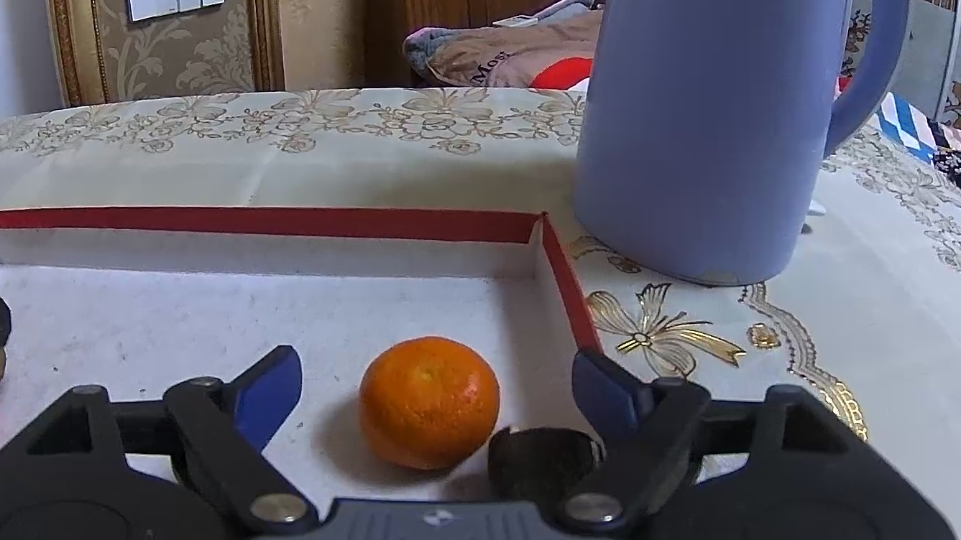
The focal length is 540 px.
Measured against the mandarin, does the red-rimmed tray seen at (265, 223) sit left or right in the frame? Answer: left
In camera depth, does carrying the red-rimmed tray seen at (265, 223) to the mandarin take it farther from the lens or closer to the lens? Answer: closer
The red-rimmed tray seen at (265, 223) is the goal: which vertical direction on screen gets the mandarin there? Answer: up
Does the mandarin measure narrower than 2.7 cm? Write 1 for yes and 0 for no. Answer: 0
